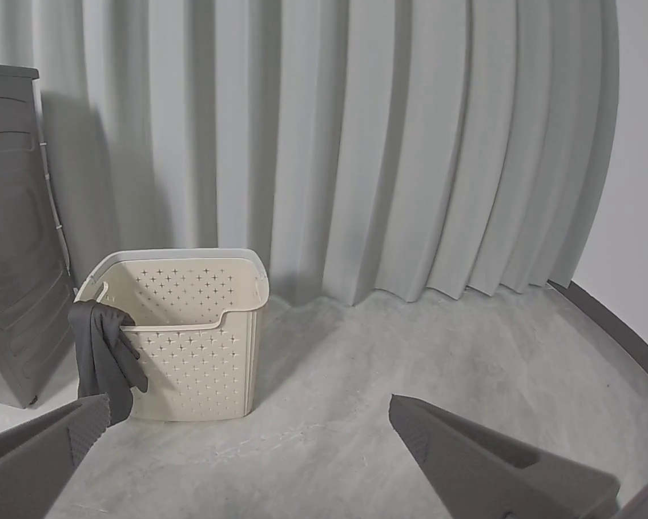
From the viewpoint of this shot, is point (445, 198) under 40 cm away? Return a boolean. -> False
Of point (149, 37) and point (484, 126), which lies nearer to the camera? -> Point (149, 37).
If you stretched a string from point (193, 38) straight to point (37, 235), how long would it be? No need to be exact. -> 69 cm.
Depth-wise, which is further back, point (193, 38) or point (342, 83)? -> Point (342, 83).
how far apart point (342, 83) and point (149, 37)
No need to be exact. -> 60 cm.
